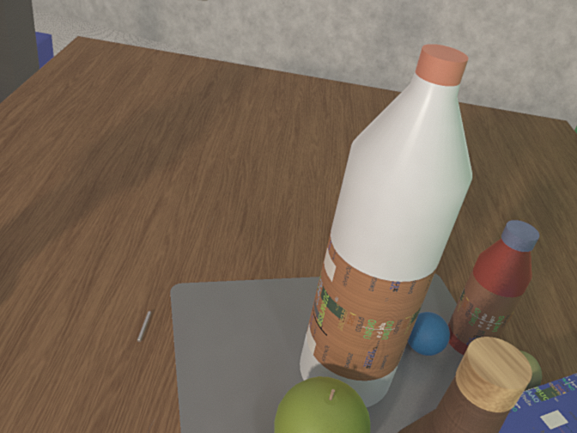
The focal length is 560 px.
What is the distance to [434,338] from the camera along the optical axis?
0.536 m

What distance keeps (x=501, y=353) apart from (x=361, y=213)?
154mm

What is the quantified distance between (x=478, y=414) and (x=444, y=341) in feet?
0.954

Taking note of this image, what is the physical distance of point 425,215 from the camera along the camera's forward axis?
0.374 meters

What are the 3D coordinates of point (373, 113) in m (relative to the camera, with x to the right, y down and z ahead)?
(0.153, -0.186, 1.014)

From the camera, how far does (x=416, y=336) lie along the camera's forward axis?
1.779 feet

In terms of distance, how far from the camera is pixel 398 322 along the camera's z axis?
17.26 inches

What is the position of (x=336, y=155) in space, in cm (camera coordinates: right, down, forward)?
(7.4, -9.5, 87.0)

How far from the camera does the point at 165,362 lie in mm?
513

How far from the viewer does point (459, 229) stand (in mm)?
754

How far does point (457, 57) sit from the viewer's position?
348 mm

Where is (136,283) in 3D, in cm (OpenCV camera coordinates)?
(-15.6, 7.0, 58.7)

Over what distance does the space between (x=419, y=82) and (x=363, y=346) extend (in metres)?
0.213

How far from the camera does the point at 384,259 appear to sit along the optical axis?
398 millimetres

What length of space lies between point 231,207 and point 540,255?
0.411m

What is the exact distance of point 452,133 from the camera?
36.2cm

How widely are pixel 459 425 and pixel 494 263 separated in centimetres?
27.5
